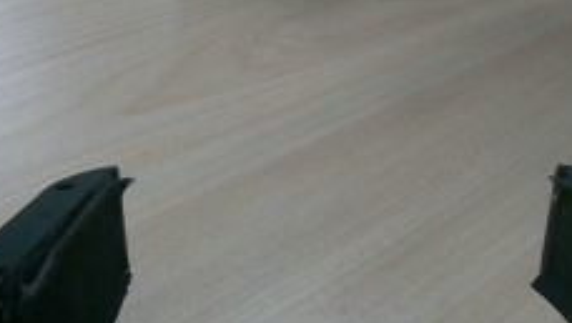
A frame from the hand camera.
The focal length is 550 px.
the spot at pixel column 309, row 51 distance from viewpoint - 252 millimetres
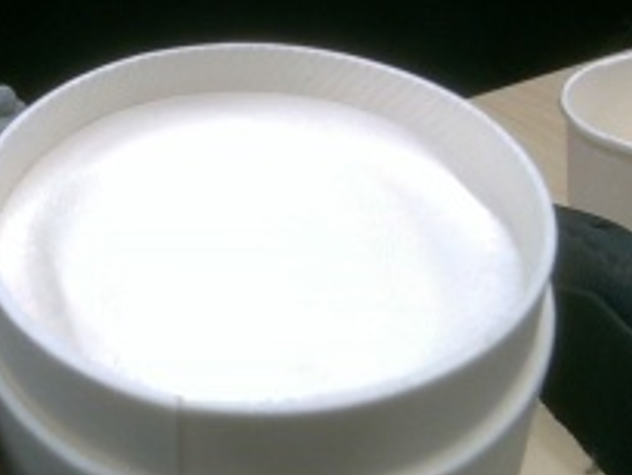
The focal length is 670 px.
the spot at pixel column 29, row 439 distance from viewpoint - 61 millimetres
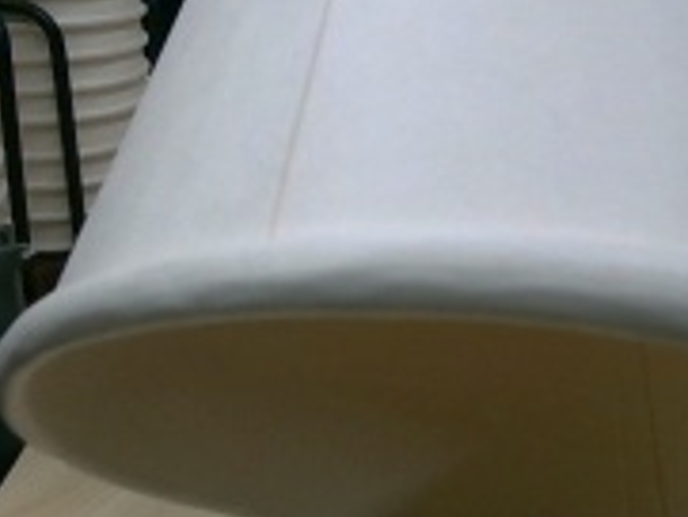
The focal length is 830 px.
the spot at pixel column 81, row 161 distance from viewpoint - 359 millimetres
